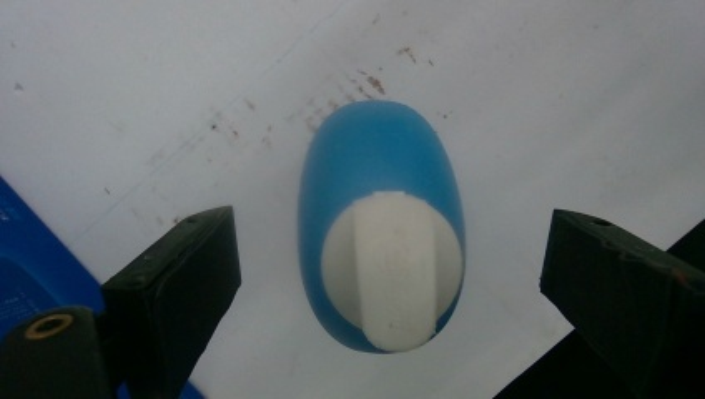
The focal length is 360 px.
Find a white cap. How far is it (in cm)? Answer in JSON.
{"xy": [393, 253], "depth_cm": 7.5}
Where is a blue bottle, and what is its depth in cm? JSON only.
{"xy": [379, 211], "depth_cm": 8.2}
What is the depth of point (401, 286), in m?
0.074
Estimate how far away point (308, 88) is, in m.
0.269
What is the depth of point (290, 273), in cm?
27.1
